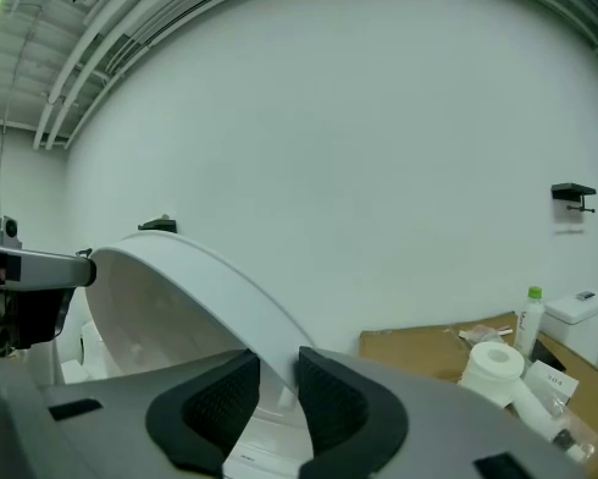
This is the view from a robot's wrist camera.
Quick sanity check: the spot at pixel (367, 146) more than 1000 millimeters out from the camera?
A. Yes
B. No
B
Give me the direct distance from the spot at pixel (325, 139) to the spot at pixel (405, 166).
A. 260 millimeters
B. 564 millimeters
A
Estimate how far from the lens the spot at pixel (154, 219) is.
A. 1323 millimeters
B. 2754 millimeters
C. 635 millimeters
C
